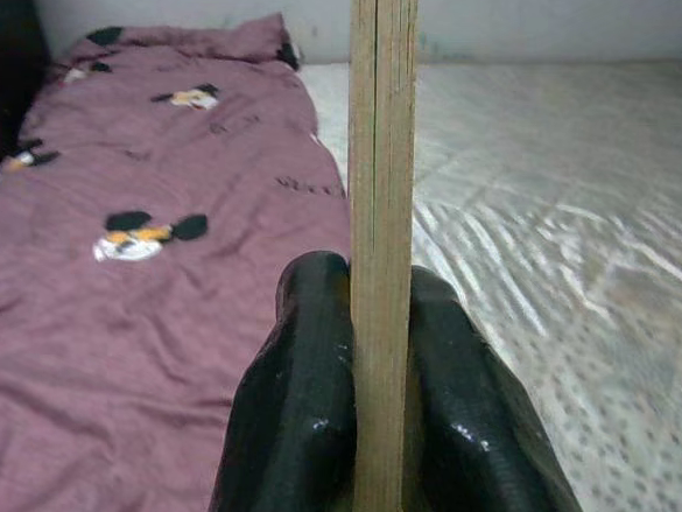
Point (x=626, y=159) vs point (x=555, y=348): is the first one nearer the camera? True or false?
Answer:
false
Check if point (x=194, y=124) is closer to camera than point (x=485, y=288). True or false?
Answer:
false
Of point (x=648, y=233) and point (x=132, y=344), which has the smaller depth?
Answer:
point (x=132, y=344)
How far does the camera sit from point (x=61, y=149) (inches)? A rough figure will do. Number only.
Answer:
29
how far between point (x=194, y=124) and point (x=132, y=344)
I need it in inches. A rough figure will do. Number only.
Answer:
20
